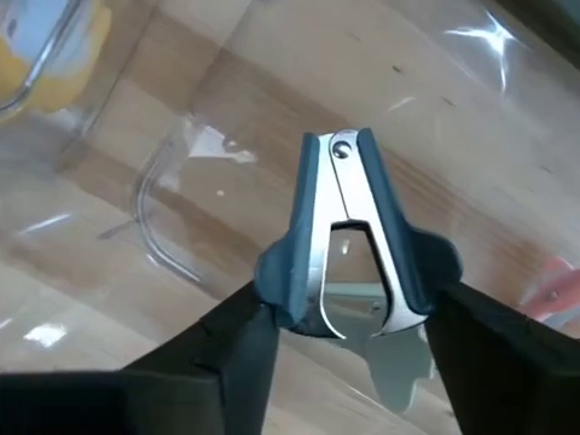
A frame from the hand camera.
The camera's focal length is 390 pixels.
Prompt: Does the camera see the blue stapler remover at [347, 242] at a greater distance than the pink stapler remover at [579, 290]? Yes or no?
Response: no

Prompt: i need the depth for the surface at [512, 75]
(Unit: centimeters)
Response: 14.0

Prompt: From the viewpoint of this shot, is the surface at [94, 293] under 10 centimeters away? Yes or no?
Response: no

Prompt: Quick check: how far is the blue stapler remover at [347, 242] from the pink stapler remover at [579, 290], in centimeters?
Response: 11.3

